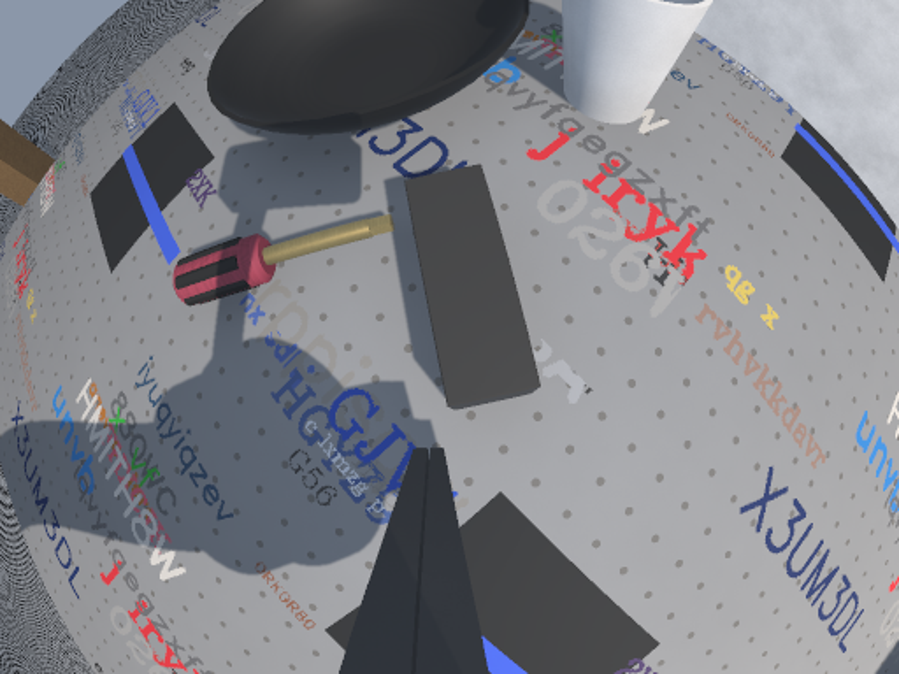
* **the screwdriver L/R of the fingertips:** Left.
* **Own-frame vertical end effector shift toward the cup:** Up.
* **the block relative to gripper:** 1.3 cm right; 4.4 cm up; 3.7 cm forward.
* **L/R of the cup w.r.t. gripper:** Right.
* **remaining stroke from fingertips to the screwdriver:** 6.7 cm.
